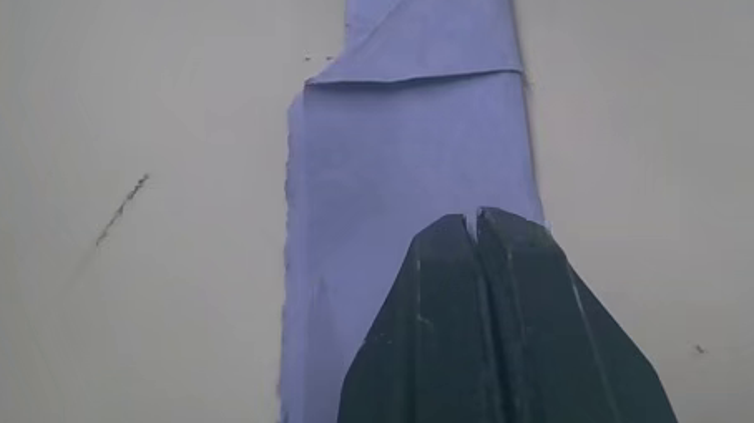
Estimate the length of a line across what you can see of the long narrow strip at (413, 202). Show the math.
Actual size ≈ 4.3 cm
Opposite edges: (287, 199), (541, 207)
Size in the image = sqrt((541 - 287)^2 + (207 - 199)^2) = 254 px
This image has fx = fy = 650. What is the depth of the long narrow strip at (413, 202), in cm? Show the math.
Depth = focal length * actual size / size in the image = 650 * 4.3 / 254 = 11.0 cm
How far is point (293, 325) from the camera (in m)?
0.099
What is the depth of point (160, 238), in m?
0.112
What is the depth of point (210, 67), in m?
0.131
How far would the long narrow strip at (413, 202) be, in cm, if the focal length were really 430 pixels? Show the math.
Depth = focal length * actual size / size in the image = 430 * 4.3 / 254 = 7.3 cm
